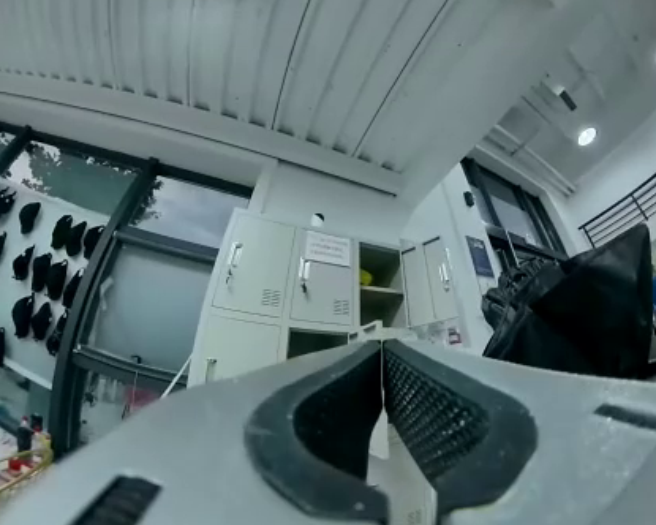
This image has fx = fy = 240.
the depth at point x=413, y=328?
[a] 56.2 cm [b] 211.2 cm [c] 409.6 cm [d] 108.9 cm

[d] 108.9 cm

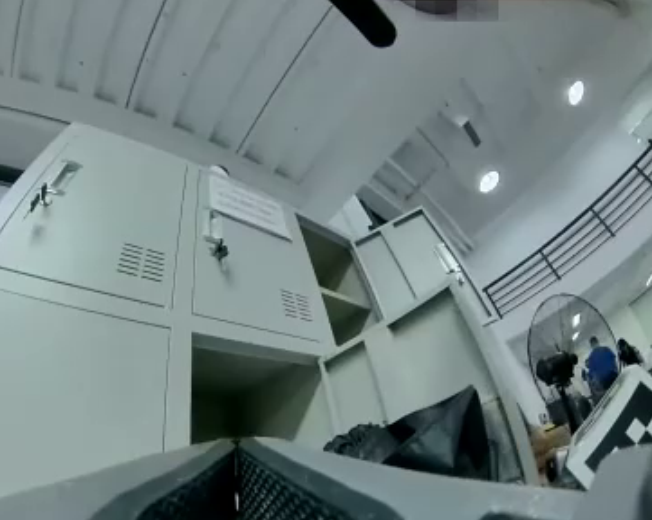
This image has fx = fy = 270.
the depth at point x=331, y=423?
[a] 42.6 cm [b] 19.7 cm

[a] 42.6 cm

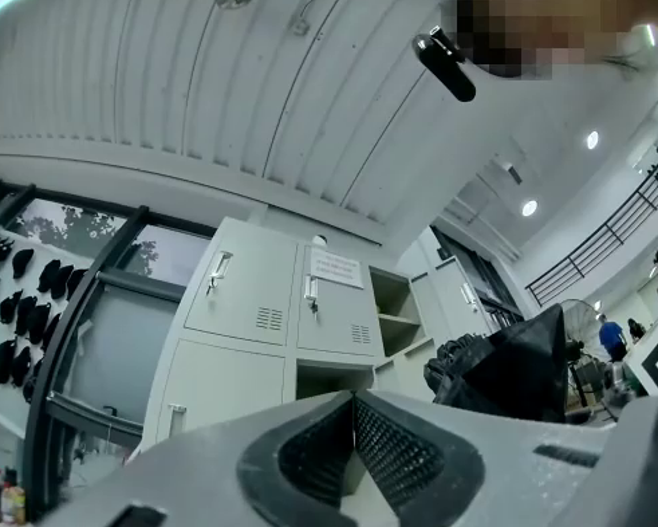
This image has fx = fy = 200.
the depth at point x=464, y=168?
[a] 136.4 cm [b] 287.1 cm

[a] 136.4 cm

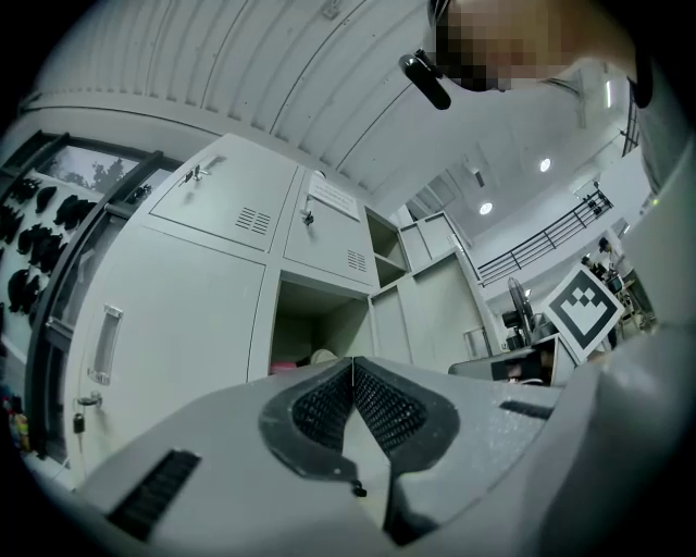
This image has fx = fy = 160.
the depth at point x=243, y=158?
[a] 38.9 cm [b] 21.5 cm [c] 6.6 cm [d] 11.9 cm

[a] 38.9 cm

